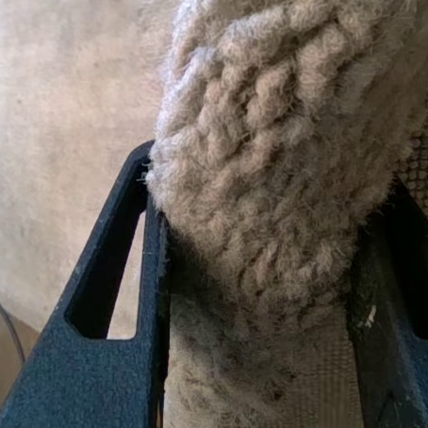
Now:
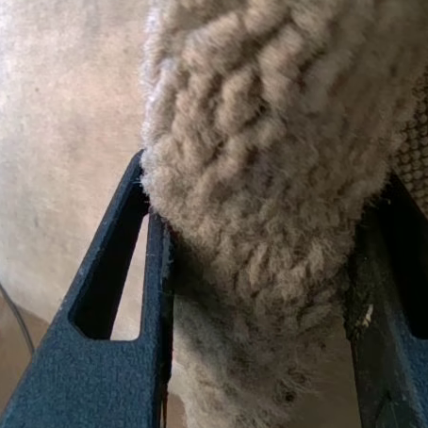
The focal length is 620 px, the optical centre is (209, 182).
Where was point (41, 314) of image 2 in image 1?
[29, 321]
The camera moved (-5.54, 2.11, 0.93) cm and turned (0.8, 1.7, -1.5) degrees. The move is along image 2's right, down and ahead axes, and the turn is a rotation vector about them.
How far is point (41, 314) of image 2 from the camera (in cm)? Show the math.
Same point in image 1: (29, 321)
Lens distortion: small
Without the rotation = (29, 321) rotated by (-0.8, -1.7, 1.5) degrees = (5, 326)
Disparity in x = 5 − 41 = -36 px
Pixels from centre = 5 − 209 = -204 px
Depth = (focal length × move right − pixels from centre × move ahead) / disparity = (620 × (-5.54) − (-204) × 0.93) / (-36) = (-3434.8 − (-189.72)) / (-36) = -3245.08 / (-36) = 90.1 cm
